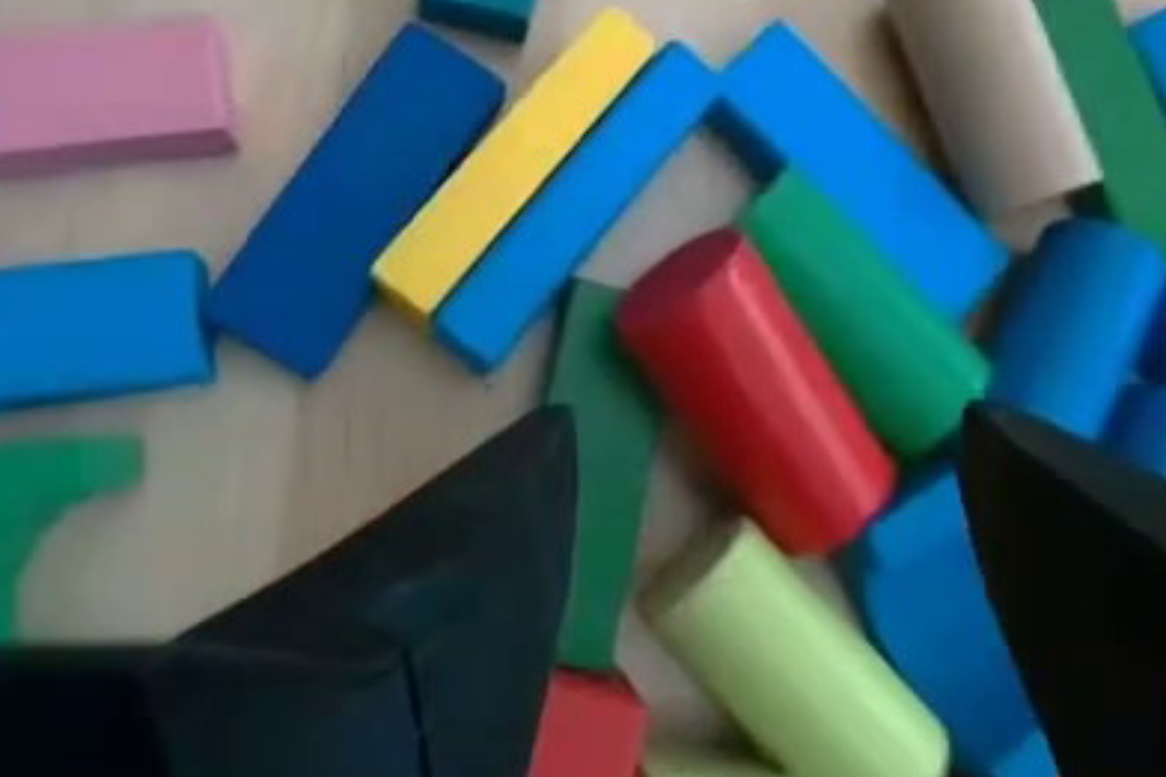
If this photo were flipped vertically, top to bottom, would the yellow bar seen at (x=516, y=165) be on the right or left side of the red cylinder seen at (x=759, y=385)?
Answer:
left
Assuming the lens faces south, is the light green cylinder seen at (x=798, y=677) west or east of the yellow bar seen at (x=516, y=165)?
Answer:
west
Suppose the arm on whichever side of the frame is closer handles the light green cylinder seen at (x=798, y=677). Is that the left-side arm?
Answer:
no
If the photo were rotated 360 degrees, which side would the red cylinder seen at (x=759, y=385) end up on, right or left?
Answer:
right
